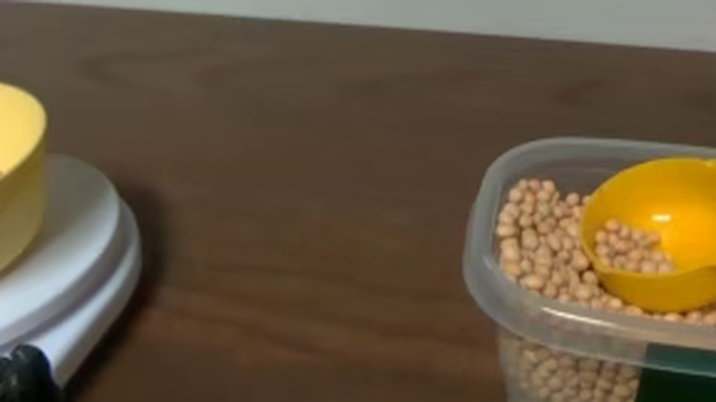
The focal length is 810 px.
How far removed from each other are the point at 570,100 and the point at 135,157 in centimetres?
26.9

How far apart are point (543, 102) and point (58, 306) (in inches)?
12.35

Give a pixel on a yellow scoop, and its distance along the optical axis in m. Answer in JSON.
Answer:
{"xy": [674, 224], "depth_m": 0.313}

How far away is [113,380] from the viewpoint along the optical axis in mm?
334

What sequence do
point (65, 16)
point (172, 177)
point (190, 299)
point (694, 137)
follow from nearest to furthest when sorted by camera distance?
point (190, 299), point (172, 177), point (694, 137), point (65, 16)

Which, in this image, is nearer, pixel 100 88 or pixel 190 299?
pixel 190 299

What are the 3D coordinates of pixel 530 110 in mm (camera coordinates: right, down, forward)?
(110, -58, 502)

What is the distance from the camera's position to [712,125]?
19.45 inches

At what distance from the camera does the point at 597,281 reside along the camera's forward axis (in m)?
0.294

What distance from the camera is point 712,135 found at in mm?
486

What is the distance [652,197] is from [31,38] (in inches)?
19.12

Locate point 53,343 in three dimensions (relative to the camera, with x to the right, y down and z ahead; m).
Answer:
(-0.112, 0.052, 0.319)

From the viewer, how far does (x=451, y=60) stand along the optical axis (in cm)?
56.4

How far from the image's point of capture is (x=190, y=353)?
34.4 centimetres

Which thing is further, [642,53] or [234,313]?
[642,53]

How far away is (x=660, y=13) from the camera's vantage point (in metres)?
0.574

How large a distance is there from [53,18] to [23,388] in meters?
0.616

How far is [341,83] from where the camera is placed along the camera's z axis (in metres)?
0.538
